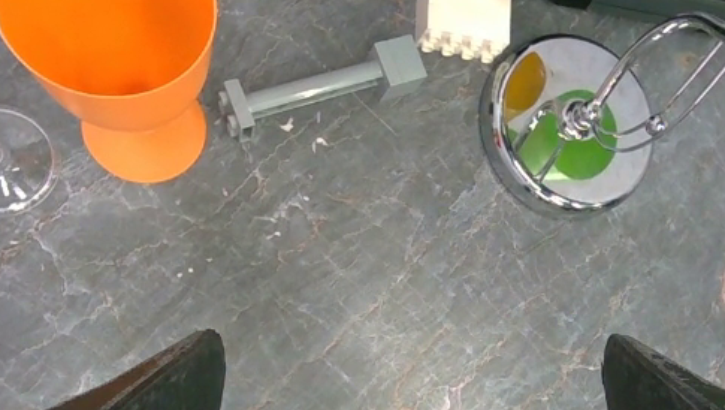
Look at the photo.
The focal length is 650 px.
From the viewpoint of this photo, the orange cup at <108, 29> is 347 mm away.
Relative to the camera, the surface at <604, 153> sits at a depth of 486 mm.
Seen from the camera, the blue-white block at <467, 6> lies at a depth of 474 mm.
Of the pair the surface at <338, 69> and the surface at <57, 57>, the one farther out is the surface at <338, 69>.
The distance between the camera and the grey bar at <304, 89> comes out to 442 mm.
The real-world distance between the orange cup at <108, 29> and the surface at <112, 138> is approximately 99 mm.
